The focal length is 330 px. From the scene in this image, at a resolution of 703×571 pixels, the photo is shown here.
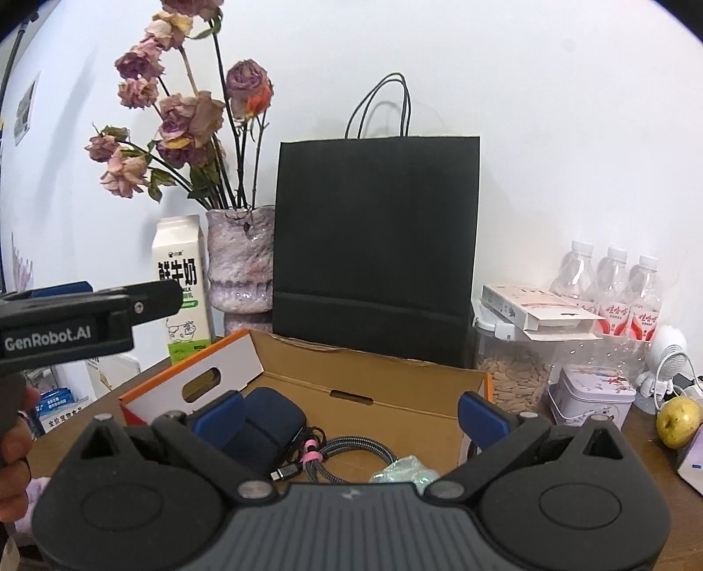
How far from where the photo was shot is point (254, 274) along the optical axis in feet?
1.391

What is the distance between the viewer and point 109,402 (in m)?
0.352

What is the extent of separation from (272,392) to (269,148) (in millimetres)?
389

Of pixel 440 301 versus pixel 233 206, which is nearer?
pixel 440 301

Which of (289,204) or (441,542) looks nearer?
(441,542)

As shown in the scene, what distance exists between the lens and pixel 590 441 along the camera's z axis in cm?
6.7

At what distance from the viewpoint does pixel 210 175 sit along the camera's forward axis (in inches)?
15.02

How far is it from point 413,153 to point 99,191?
0.852m

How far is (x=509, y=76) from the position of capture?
33.2 centimetres

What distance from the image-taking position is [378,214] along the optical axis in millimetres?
353

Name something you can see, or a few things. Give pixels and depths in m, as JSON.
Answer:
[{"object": "navy pouch", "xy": [269, 424], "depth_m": 0.298}, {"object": "cardboard box", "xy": [396, 374], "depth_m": 0.380}]

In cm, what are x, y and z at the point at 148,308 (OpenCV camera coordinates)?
(-9.4, -0.3, 12.9)

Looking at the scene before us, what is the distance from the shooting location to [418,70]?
37.1 centimetres

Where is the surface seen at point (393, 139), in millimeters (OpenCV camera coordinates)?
(45, -197, 324)

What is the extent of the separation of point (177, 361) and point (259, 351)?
142mm

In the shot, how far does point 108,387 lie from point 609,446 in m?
1.244

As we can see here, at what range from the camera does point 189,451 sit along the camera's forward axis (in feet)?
0.215

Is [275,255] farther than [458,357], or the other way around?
[275,255]
